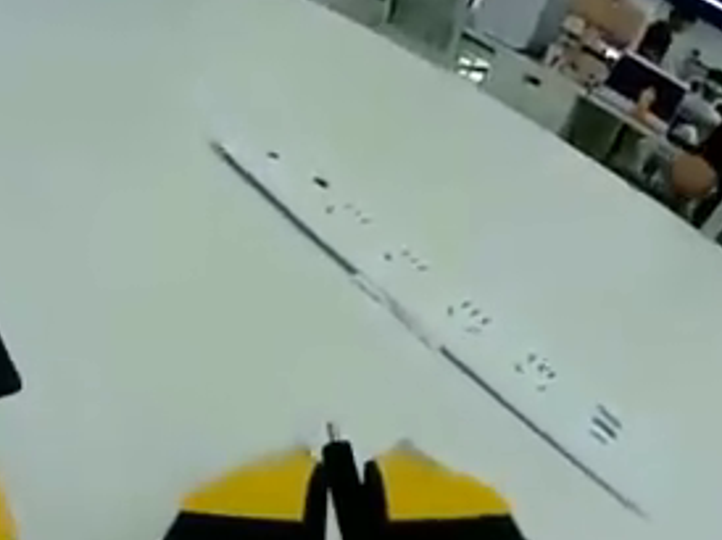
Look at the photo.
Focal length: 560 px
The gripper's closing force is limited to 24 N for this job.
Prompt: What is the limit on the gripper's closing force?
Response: 24 N

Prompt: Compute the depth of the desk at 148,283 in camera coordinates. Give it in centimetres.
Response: Approx. 19.7cm

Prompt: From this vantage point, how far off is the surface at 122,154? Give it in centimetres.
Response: Approx. 26.2cm

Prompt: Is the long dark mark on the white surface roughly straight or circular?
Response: Straight

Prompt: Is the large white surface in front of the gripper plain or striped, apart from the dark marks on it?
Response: Plain

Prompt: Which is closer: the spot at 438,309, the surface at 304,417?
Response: The surface at 304,417

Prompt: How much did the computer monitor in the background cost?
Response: The photo can't show what the monitor cost.

